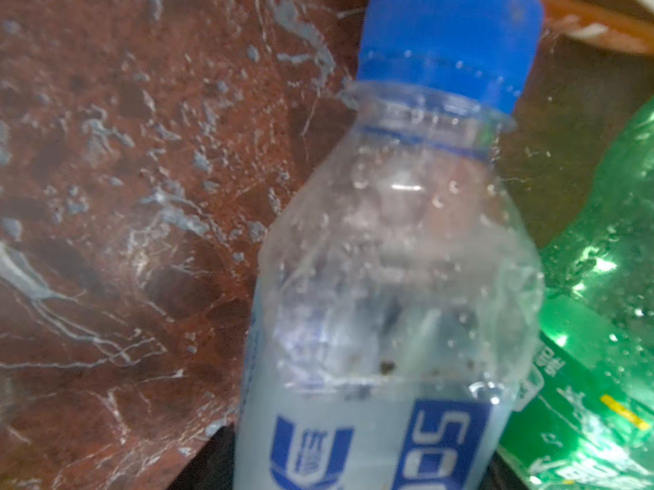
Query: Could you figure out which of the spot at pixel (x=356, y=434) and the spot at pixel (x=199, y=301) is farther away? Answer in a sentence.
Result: I'd go with the spot at pixel (x=199, y=301).
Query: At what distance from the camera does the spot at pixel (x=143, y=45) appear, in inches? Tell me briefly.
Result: Roughly 3.1 inches from the viewpoint.
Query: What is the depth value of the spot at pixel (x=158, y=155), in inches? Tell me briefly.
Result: Roughly 3.4 inches from the viewpoint.
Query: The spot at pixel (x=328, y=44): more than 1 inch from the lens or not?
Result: Yes
